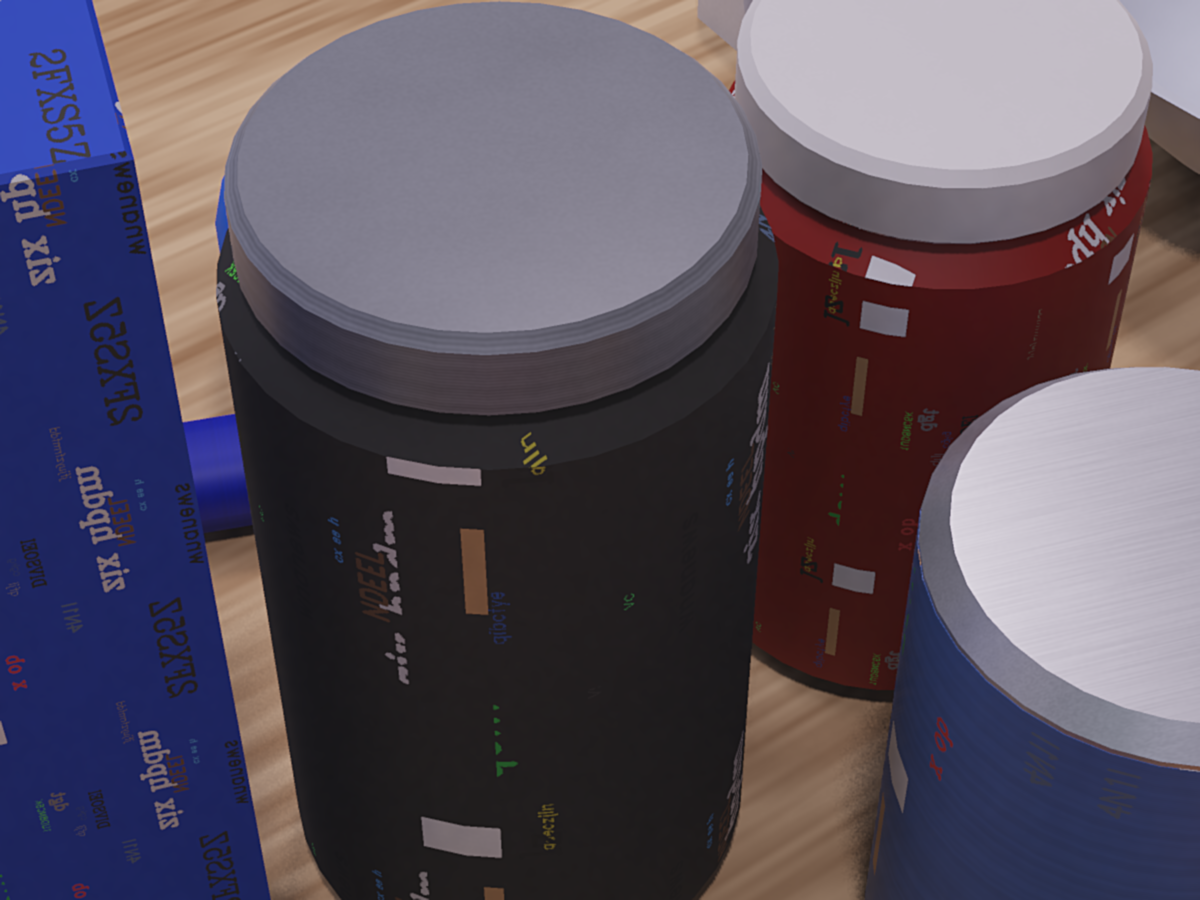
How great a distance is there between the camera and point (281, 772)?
44.2 centimetres

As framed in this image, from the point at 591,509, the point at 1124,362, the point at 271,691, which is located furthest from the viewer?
the point at 1124,362

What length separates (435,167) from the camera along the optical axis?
327 millimetres

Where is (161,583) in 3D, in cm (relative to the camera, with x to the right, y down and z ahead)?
(-5.6, 1.7, 30.7)

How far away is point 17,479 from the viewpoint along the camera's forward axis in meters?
0.286

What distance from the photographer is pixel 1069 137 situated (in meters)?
0.367

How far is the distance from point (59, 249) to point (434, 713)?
0.383 feet

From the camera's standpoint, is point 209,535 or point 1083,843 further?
point 209,535

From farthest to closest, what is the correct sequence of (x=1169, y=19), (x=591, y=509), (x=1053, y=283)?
(x=1169, y=19)
(x=1053, y=283)
(x=591, y=509)

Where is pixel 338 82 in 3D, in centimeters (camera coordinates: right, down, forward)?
(-3.7, -5.2, 34.0)

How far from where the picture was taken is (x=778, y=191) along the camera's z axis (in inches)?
15.08

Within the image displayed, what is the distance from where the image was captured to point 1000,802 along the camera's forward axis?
0.337 m

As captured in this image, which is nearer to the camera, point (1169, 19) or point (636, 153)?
point (636, 153)

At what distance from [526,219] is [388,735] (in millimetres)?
90

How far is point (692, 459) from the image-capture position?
331 millimetres

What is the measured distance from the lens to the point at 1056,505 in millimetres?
340

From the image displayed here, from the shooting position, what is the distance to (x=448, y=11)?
351 millimetres

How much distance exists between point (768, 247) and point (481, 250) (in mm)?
49

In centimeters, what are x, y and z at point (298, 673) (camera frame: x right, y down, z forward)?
(-4.7, 3.5, 37.5)

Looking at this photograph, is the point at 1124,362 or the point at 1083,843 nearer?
the point at 1083,843

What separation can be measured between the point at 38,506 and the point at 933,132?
152 mm

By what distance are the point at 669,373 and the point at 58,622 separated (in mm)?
86

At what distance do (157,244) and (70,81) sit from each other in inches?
10.97
